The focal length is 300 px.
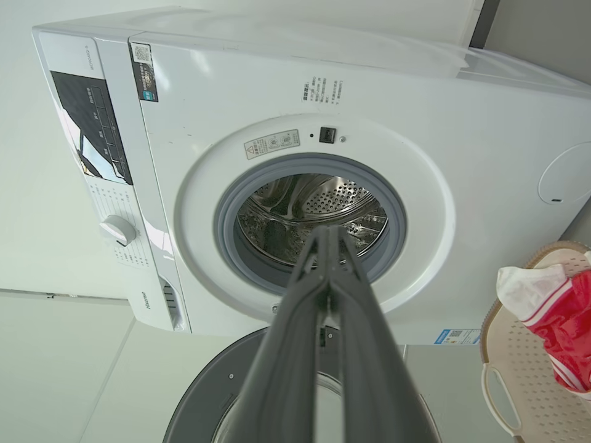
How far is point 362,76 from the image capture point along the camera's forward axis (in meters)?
0.363

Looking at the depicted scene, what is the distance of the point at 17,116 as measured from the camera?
1065mm

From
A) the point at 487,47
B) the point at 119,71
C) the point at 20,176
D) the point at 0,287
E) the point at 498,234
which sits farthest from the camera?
the point at 0,287

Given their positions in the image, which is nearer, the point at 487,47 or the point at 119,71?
the point at 119,71

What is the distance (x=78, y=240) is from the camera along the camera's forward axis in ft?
4.580

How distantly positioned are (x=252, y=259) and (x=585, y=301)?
579 millimetres

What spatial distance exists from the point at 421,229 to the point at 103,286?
1.603 metres

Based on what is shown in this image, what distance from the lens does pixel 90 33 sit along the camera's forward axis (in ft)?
1.190

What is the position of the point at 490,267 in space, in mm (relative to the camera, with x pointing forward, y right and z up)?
(559, 382, -90)

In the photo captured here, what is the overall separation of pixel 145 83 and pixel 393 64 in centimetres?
31.0

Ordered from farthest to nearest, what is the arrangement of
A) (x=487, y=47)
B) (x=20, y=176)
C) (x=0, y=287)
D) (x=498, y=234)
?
(x=0, y=287)
(x=20, y=176)
(x=487, y=47)
(x=498, y=234)

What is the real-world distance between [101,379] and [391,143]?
141.2 centimetres

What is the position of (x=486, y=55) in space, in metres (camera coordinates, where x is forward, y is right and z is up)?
(0.656, 0.442, 0.388)

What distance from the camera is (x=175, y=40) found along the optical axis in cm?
36.2

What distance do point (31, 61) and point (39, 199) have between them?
562 mm

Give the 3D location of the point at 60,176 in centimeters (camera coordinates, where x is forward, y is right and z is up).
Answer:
(119.9, -87.7, 16.8)

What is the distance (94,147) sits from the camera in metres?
0.459

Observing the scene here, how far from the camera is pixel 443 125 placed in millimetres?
394

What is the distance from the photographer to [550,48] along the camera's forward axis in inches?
23.00

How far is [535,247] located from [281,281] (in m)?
0.505

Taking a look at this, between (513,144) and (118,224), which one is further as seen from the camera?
(118,224)

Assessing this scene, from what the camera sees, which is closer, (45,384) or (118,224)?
(118,224)

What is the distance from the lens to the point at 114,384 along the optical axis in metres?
1.219
